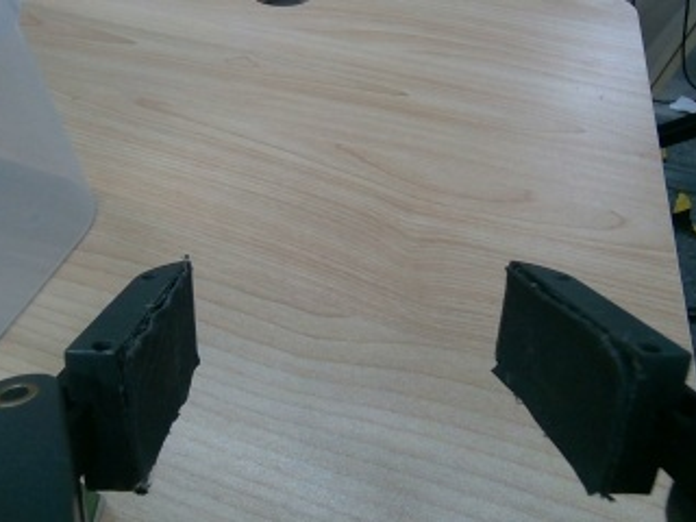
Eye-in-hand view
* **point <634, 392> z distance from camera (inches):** 2.7
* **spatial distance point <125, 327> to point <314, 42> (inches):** 11.1
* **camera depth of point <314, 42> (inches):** 12.0
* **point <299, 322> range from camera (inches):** 7.1
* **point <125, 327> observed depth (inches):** 2.7
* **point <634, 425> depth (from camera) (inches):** 2.8
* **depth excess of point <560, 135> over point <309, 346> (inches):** 3.5
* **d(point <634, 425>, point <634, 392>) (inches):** 0.2
